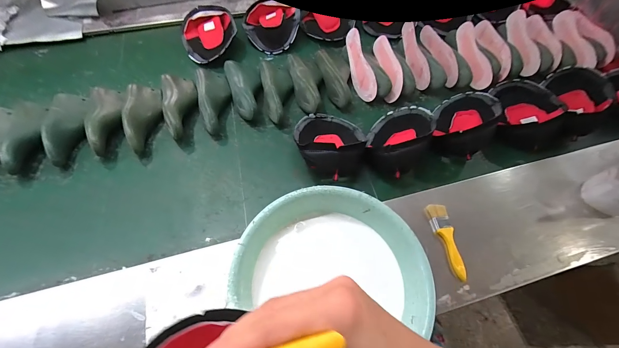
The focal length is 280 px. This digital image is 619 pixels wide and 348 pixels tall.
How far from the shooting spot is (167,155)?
0.694 metres

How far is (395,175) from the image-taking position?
2.112 feet

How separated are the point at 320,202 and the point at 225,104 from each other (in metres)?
0.423

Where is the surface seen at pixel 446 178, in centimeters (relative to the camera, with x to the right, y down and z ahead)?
(33.6, 1.0, 68.5)

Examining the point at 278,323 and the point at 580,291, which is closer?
the point at 278,323

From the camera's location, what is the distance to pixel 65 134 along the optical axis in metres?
0.657

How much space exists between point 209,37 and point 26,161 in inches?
22.56

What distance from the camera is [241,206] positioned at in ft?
2.076

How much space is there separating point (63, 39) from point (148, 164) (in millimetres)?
553

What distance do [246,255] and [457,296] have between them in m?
0.407

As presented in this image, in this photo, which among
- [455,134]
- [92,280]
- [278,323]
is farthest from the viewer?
[455,134]

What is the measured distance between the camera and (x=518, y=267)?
1.851 feet

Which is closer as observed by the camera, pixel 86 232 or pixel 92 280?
pixel 92 280

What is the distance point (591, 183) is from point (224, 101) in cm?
88.7

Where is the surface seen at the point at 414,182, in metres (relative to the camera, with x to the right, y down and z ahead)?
(0.259, 0.021, 0.684)

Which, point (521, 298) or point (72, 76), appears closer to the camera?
point (72, 76)

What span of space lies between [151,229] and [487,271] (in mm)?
689

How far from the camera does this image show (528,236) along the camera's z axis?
583 mm

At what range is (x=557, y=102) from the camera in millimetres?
712

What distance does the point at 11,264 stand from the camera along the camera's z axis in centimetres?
55.6

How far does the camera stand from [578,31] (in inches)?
33.99

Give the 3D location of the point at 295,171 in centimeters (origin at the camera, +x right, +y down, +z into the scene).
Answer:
(-3.5, -0.7, 68.2)

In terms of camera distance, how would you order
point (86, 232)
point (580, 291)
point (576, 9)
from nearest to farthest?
point (86, 232), point (576, 9), point (580, 291)
